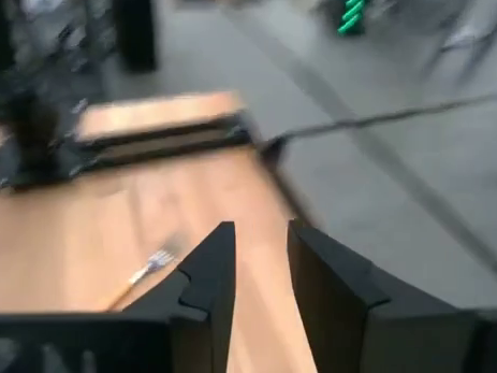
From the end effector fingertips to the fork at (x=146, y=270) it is thirty-nine centimetres.
